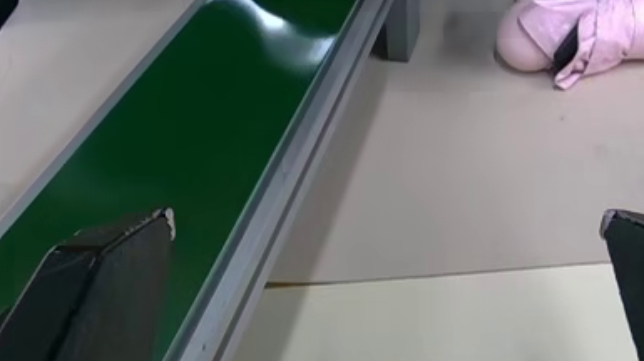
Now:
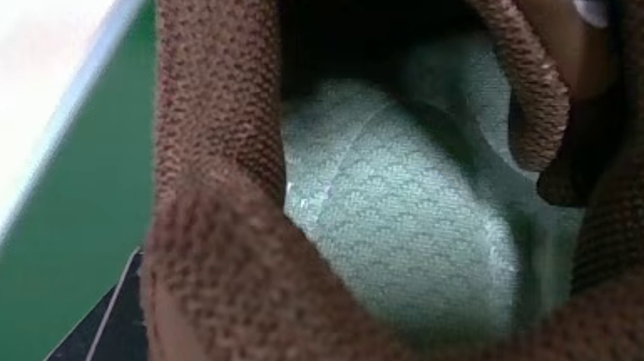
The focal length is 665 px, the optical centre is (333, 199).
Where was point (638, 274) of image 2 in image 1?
out of view
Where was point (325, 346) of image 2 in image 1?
out of view
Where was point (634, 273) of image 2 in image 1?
out of view
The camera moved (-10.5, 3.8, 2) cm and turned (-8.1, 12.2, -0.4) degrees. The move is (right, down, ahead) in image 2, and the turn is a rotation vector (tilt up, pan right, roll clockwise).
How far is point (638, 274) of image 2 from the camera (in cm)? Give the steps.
Match in image 1: out of view, so can't triangulate
Estimated depth ≈ 5.8 cm
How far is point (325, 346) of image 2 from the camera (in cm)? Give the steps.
Match in image 1: out of view, so can't triangulate
Estimated depth ≈ 5.4 cm
